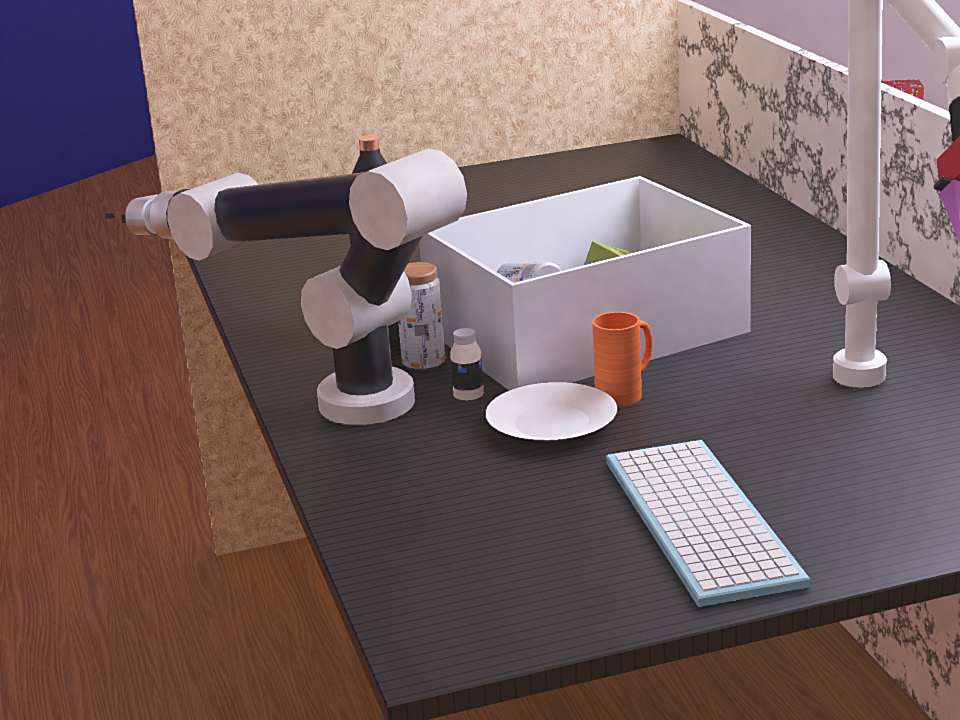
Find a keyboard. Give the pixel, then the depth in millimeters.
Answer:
(705, 524), 1912 millimeters

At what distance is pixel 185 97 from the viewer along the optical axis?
3.109 m

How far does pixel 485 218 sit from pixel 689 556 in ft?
2.754

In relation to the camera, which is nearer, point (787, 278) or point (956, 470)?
point (956, 470)

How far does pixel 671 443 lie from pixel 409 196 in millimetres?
475

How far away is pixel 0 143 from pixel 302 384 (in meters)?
3.789

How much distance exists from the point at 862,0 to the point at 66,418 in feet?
8.806

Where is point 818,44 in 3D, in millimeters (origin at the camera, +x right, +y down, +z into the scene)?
(1172, -1093, 5645)

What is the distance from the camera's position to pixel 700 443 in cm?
210.8

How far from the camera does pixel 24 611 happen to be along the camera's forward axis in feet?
10.951

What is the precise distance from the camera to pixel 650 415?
2.224 m

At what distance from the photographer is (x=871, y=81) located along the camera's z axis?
2.110 meters

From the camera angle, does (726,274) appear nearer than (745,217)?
Yes

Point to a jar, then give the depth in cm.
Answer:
(422, 320), 237.0 cm

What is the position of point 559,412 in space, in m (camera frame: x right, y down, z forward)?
(0.109, 0.072, 2.241)

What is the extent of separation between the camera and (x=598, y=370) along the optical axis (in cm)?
225.0

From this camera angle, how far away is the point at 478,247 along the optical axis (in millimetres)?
2536

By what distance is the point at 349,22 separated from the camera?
123.97 inches

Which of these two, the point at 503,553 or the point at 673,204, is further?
the point at 673,204
